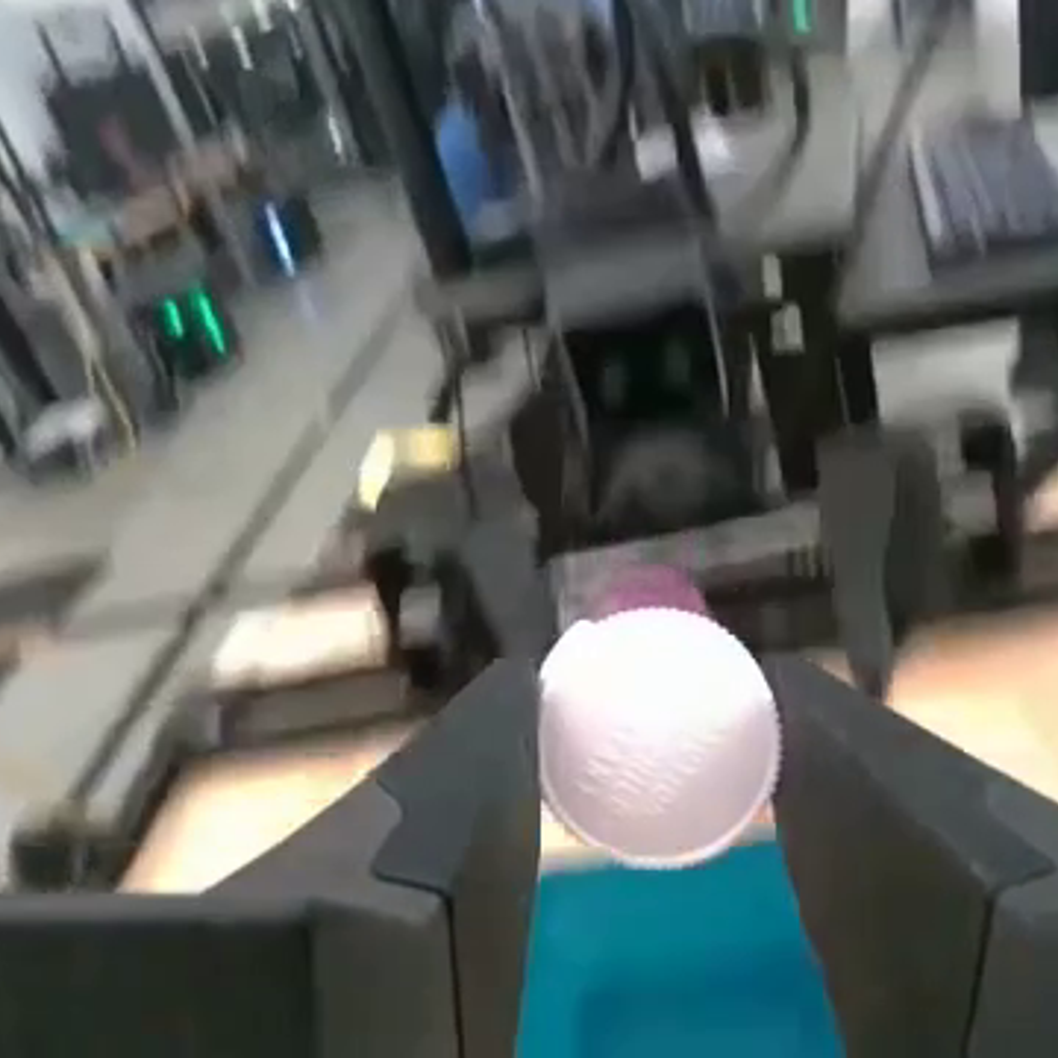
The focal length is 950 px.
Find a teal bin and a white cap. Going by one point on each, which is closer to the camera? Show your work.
Teal bin: pixel (671, 971), depth ≈ 42.2 cm
White cap: pixel (659, 718), depth ≈ 9.9 cm
Comparison: 9.9 < 42.2
Answer: white cap
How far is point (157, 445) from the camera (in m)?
4.170
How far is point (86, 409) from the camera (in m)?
4.219
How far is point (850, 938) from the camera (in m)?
0.081
